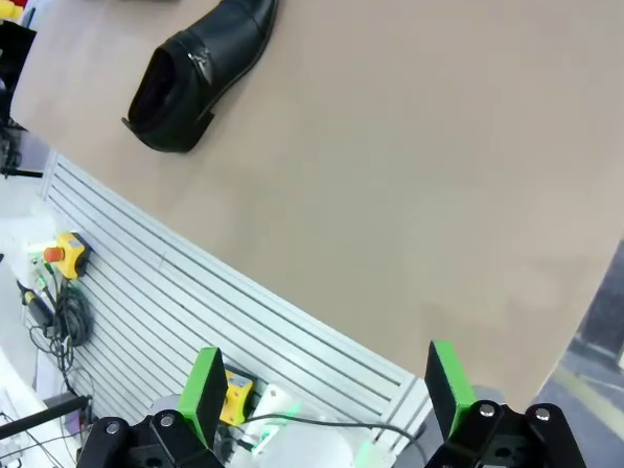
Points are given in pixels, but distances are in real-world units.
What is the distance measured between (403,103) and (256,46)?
7.81 inches

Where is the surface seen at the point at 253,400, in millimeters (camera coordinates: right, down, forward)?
(-102, 286, 607)

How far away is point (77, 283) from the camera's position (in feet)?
2.581

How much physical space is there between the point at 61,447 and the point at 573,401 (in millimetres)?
1631

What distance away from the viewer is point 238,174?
1.517ft

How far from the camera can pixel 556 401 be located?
106.1 cm

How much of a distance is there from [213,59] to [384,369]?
0.482 m

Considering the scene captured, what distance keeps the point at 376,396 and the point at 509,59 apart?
49.4 cm

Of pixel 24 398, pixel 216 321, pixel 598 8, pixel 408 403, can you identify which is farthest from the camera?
pixel 24 398

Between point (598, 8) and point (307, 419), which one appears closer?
point (598, 8)

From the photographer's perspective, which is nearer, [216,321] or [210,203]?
[210,203]

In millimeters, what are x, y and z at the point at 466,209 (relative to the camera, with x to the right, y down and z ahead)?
(159, -26, 369)

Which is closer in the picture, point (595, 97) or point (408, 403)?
point (595, 97)

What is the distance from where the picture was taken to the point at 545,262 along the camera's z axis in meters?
0.340

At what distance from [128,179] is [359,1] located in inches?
16.25

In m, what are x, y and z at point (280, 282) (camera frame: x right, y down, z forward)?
(-0.037, 0.057, 0.445)

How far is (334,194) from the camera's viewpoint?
0.419 m

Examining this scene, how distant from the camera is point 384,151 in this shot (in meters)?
0.399

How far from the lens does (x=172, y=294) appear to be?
674 millimetres

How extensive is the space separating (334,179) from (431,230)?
0.390 feet

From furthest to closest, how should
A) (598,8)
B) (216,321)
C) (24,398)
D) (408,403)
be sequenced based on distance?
(24,398) → (216,321) → (408,403) → (598,8)

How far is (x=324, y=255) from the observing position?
0.425 metres

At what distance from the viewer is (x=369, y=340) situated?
0.408 metres
